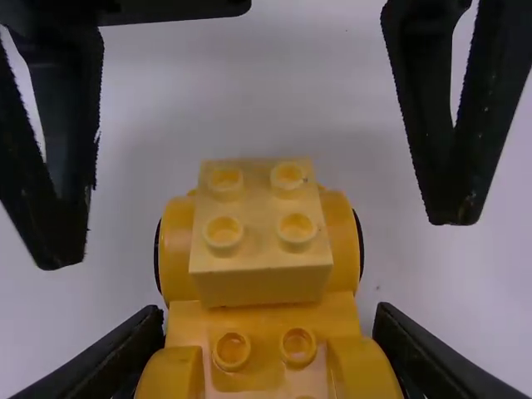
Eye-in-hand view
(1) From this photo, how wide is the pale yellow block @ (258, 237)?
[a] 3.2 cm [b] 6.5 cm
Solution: a
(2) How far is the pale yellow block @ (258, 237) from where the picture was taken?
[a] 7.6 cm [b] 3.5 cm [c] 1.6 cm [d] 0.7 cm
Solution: a
